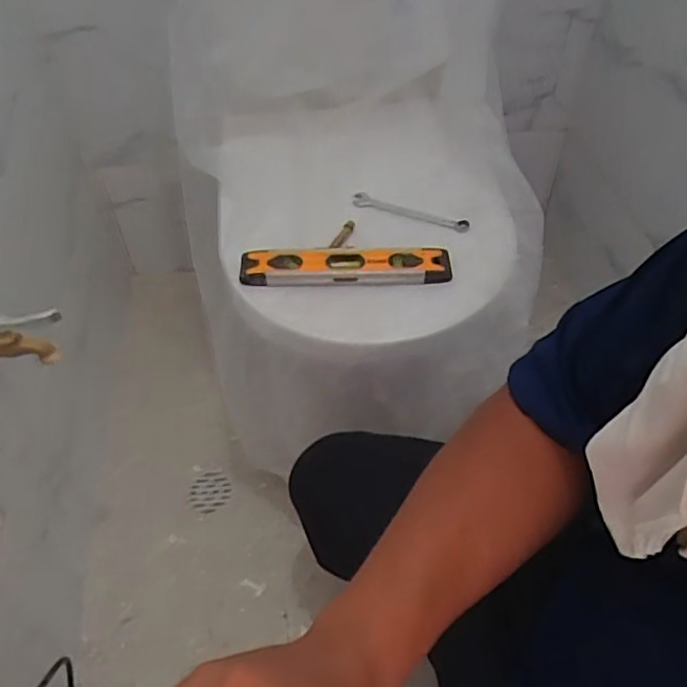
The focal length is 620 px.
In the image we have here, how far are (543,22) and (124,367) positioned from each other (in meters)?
0.87

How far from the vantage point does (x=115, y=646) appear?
31.28 inches

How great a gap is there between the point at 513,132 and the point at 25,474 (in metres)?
0.96

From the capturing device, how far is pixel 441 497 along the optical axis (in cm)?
37.8

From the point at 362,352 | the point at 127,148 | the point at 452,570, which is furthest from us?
the point at 127,148

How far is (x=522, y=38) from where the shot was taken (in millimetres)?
973

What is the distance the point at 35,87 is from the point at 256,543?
73.1cm

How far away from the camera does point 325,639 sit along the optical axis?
0.32 m

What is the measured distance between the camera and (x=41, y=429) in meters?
0.92

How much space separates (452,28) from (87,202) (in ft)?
2.14

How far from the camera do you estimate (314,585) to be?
85.7cm

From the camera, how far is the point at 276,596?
2.755 ft

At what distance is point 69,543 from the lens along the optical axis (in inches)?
30.94

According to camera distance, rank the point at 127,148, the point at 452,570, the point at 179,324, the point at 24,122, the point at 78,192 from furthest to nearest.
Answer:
1. the point at 179,324
2. the point at 127,148
3. the point at 78,192
4. the point at 24,122
5. the point at 452,570

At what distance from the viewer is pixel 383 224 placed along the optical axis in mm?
703

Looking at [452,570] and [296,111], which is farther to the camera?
[296,111]

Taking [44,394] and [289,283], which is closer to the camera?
[289,283]

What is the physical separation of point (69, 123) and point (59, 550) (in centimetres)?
67.1

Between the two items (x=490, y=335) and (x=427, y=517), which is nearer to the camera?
(x=427, y=517)

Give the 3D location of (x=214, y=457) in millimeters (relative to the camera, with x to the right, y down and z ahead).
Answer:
(-208, 183, 998)

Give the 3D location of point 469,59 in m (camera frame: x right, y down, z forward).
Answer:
(0.183, -0.412, 0.897)

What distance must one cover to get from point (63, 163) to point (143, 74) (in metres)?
0.19

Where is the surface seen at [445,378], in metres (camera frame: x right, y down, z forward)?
(0.104, 0.036, 0.633)
